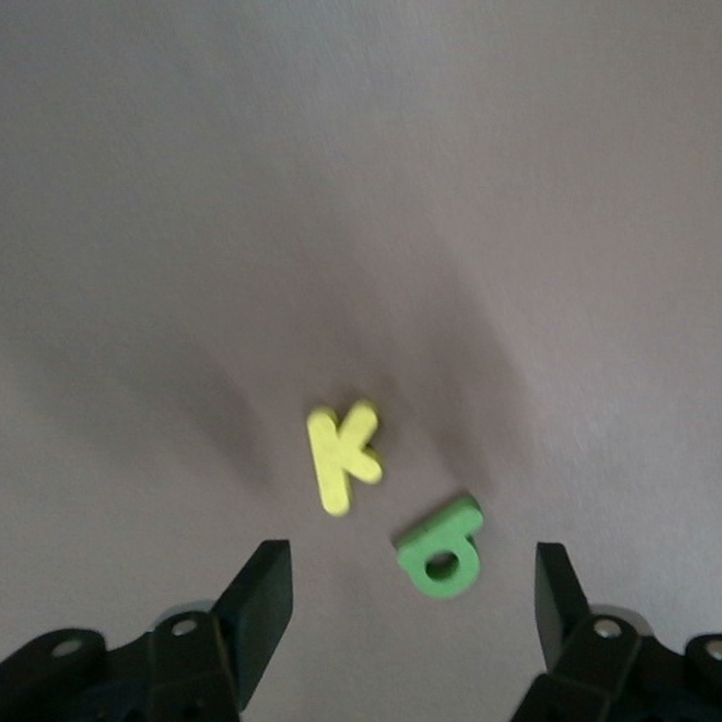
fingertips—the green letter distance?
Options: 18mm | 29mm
29mm
